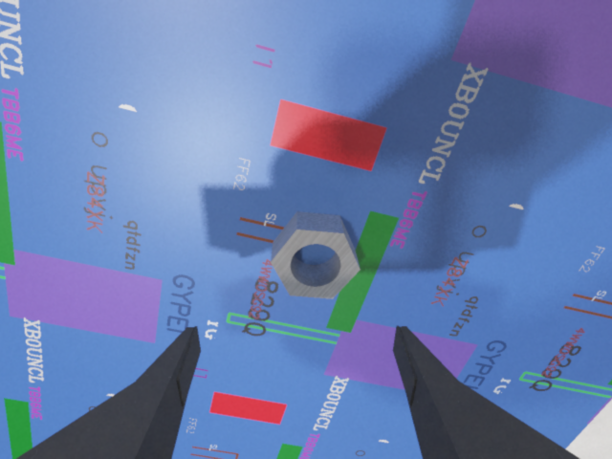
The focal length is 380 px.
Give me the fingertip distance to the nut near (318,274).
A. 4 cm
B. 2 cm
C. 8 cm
A
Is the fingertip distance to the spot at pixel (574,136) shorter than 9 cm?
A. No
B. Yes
A
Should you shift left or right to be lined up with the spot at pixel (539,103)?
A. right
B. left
A
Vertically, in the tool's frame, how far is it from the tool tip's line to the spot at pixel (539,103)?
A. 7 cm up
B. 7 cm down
A
